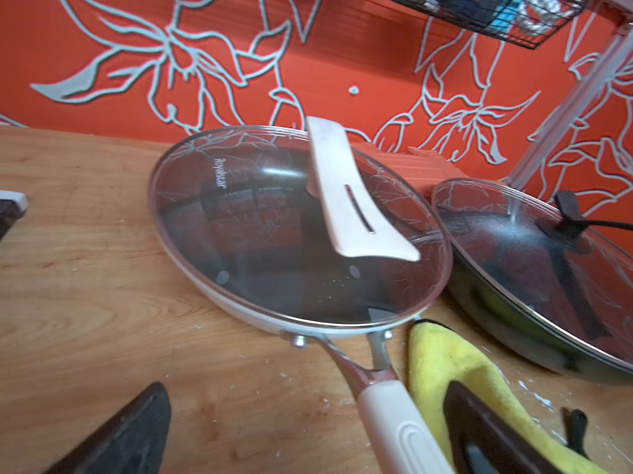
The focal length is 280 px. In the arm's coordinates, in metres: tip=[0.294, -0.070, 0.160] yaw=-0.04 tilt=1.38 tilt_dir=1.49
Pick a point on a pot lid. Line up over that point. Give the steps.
Pot lid: pixel (597, 274)
Spot straight below the gripper: below the picture
Gap right in the picture ≈ 0.364 m
Gap up in the picture ≈ 0.188 m
Picture right, in the arm's axes = (cos(yaw), sin(yaw)) = (cos(-0.04), sin(-0.04)) = (0.999, -0.040)
Picture up, in the arm's axes = (-sin(yaw), cos(yaw)) = (0.040, 0.999)
Move = gap right × picture right + gap up × picture up = 0.364 × (0.999, -0.040) + 0.188 × (0.040, 0.999) = (0.371, 0.173) m
Goal = tip + move = (0.294, -0.070) + (0.371, 0.173) = (0.665, 0.103) m
Distance to move = √(0.371² + 0.173²) = 0.409 m
Already lined up (within 0.02 m)? 0.409 ≥ 0.02, so no
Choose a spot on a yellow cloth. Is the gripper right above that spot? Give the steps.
Yellow cloth: pixel (444, 358)
Spot straight below the gripper: below the picture
Gap right in the picture ≈ 0.170 m
Gap up in the picture ≈ 0.104 m
Picture right, in the arm's axes = (cos(yaw), sin(yaw)) = (cos(-0.04), sin(-0.04)) = (0.999, -0.040)
Picture up, in the arm's axes = (-sin(yaw), cos(yaw)) = (0.040, 0.999)
Move = gap right × picture right + gap up × picture up = 0.170 × (0.999, -0.040) + 0.104 × (0.040, 0.999) = (0.174, 0.097) m
Goal = tip + move = (0.294, -0.070) + (0.174, 0.097) = (0.468, 0.027) m
Distance to move = √(0.174² + 0.097²) = 0.199 m
Lined up (within 0.02 m)? 0.199 ≥ 0.02, so no
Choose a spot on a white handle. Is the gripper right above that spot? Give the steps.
White handle: pixel (413, 464)
Spot straight below the gripper: below the picture
Gap right in the picture ≈ 0.062 m
Gap up in the picture ≈ -0.004 m
Picture right, in the arm's axes = (cos(yaw), sin(yaw)) = (cos(-0.04), sin(-0.04)) = (0.999, -0.040)
Picture up, in the arm's axes = (-sin(yaw), cos(yaw)) = (0.040, 0.999)
Move = gap right × picture right + gap up × picture up = 0.062 × (0.999, -0.040) + (-0.004) × (0.040, 0.999) = (0.062, -0.006) m
Goal = tip + move = (0.294, -0.070) + (0.062, -0.006) = (0.356, -0.076) m
Distance to move = √(0.062² + (-0.006)²) = 0.062 m
Lined up (within 0.02 m)? 0.062 ≥ 0.02, so no
